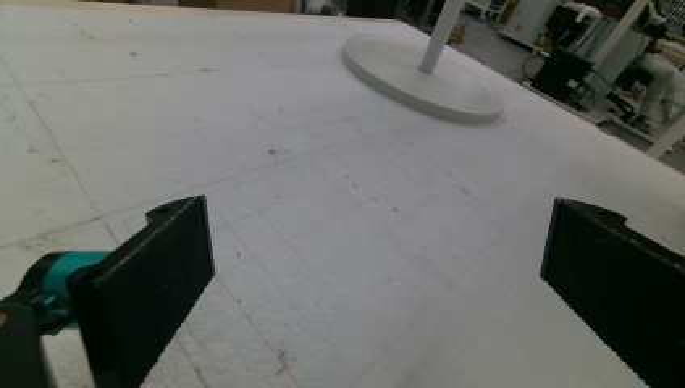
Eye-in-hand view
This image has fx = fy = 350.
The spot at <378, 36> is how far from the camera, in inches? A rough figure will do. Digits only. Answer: 20
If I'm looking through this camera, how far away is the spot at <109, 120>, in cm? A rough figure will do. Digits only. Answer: 21
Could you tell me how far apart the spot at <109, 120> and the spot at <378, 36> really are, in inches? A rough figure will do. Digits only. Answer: 16
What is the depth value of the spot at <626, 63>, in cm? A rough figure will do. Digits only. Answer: 249
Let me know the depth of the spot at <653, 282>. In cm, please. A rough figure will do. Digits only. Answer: 7
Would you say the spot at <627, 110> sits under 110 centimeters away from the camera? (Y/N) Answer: N.
